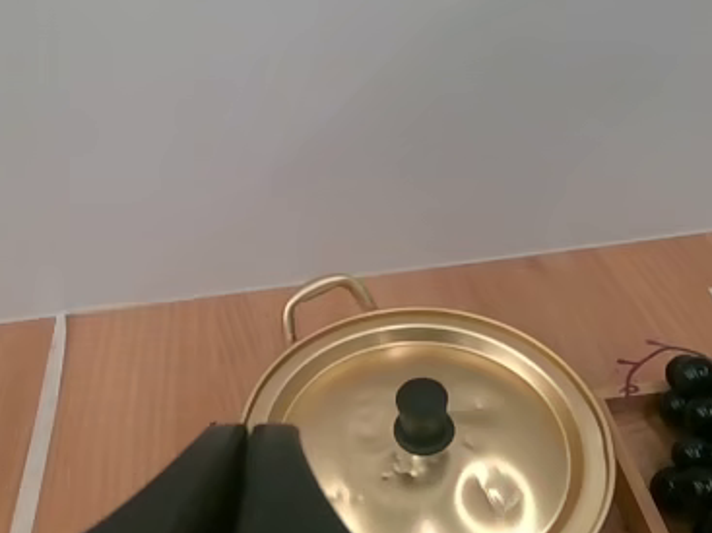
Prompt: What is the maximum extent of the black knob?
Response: About 0.035 metres, I think.

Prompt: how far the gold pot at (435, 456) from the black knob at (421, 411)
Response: approx 0.024 metres

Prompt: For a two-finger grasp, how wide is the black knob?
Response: My estimate is 0.024 metres.

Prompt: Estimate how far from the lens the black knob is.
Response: It's 0.325 metres away.

